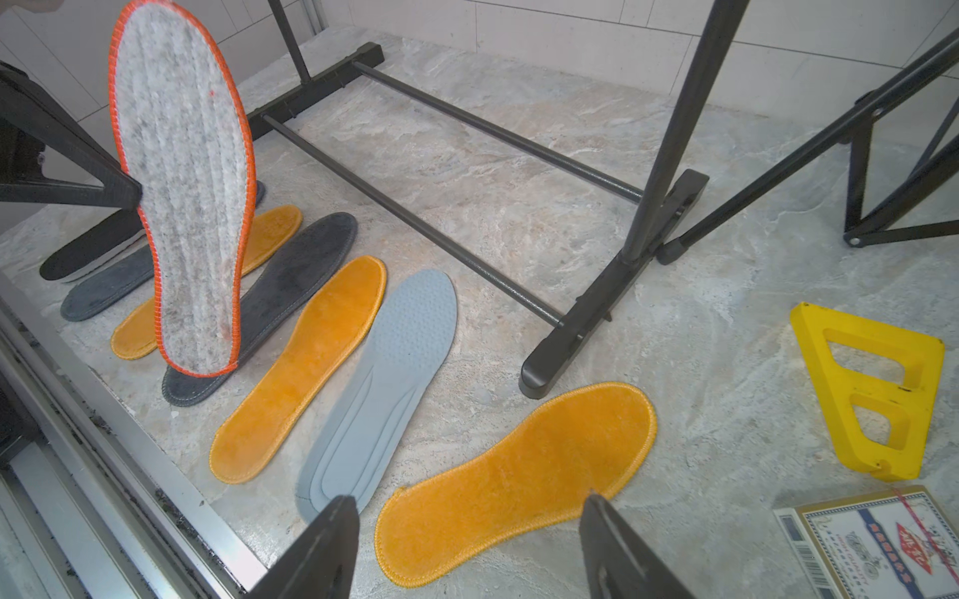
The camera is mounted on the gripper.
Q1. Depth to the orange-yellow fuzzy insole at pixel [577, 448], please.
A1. 268 millimetres, roughly.

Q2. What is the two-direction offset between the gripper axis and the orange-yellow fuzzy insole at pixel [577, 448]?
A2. Shift 88 millimetres to the right and 119 millimetres down.

